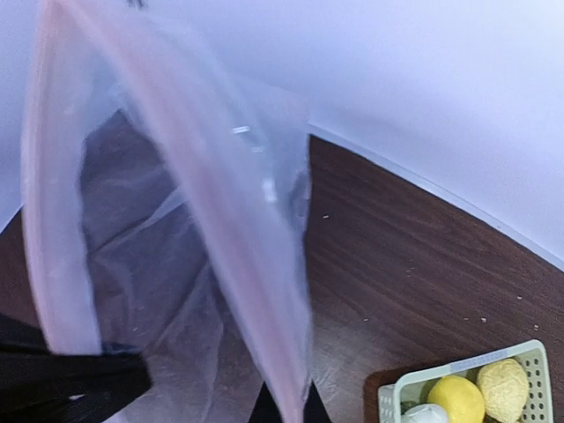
How far back from the lens is the potato at (504, 388), in m?
Answer:
0.236 m
How far back from the lens is the spot at pixel (381, 111), in m?
Answer:
0.431 m
How far back from the lens is the spot at pixel (445, 246), in m?
Answer:
0.402 m
How far back from the lens is the spot at pixel (317, 115), in m?
Answer:
0.506 m
How far back from the lens is the spot at pixel (468, 96), in m?
Answer:
0.329 m
